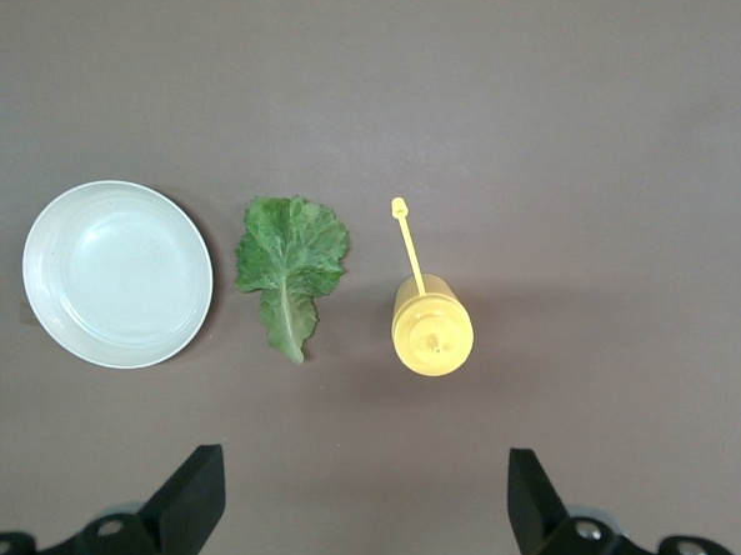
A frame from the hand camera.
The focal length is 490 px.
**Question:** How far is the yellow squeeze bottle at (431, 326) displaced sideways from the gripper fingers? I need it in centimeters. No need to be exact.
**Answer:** Just about 3 centimeters to the right.

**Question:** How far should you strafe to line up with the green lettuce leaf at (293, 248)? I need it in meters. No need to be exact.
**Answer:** I'd say 0.10 meters to the left.

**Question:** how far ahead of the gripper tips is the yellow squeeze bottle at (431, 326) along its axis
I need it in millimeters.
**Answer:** 198 millimeters or so.

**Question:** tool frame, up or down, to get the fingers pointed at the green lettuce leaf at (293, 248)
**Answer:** Move up.

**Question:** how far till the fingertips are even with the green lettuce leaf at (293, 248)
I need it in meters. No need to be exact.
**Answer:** Roughly 0.35 meters.

